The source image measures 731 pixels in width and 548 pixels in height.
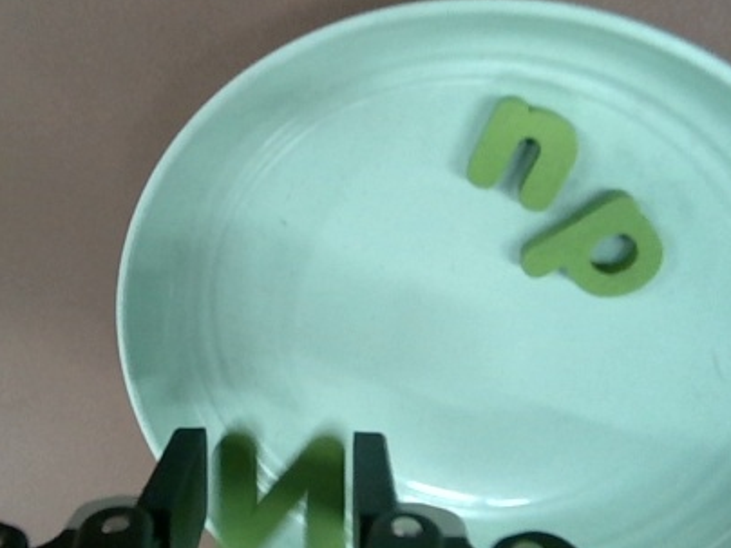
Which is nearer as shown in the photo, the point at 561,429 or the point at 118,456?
the point at 561,429

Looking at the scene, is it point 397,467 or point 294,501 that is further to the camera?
point 397,467

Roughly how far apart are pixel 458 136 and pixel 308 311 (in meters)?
0.071

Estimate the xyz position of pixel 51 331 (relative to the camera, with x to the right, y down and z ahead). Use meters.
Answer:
(-0.110, 0.020, 0.241)

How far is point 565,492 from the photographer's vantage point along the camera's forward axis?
0.740ft

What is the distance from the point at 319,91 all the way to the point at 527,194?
2.39 inches

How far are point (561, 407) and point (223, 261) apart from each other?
110 millimetres

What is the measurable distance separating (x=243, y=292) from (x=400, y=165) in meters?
0.063

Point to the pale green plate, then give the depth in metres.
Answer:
[281,255], 0.208 metres

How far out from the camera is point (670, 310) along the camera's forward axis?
195 millimetres

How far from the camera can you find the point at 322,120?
0.615 feet

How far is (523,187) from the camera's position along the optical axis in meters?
0.185

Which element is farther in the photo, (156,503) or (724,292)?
(724,292)

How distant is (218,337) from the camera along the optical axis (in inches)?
8.64

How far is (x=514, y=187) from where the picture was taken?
189 mm

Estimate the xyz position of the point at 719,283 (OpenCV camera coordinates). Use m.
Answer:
(0.092, 0.002, 0.189)

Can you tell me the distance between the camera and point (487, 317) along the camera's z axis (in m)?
0.207

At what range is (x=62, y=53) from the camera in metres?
0.197
